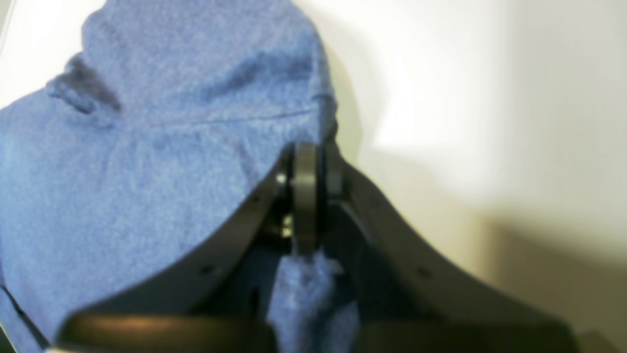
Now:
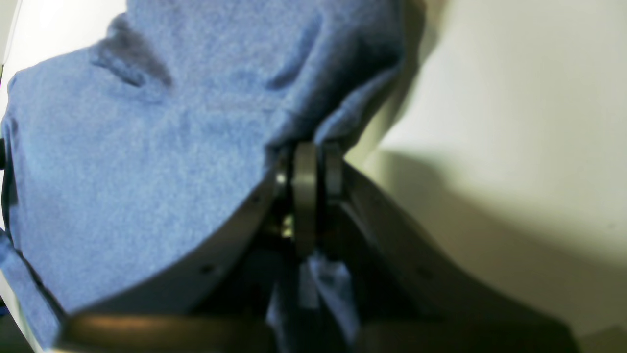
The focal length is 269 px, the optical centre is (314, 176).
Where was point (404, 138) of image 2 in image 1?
[500, 184]
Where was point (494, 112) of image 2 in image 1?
[623, 161]
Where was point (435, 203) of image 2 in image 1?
[541, 265]
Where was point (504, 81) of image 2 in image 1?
out of view
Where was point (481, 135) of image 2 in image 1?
[606, 187]
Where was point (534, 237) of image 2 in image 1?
moved
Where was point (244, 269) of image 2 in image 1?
on the gripper
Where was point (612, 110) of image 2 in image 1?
out of view
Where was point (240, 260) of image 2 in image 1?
on the gripper
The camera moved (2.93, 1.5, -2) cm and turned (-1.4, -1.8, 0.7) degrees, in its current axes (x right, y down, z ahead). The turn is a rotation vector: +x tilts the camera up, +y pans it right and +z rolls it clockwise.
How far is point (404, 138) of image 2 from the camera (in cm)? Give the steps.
Same point in image 1: (500, 184)
Lens distortion: small
Corrected for the turn = (500, 184) rotated by (1.4, 1.8, -0.7) degrees = (513, 175)
Shift in x = 513 − 404 = 109 px
Pixels from centre = 513 − 314 = 199 px
Depth = (focal length × move right − pixels from centre × move ahead) / shift = (269 × 2.93 − 199 × (-2)) / 109 = (788.17 − (-398)) / 109 = 1186.17 / 109 = 10.9 cm
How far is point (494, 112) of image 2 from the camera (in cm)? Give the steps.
Same point in image 1: (623, 161)
Lens distortion: too large to triangulate
Depth by eye ≈ 9.3 cm
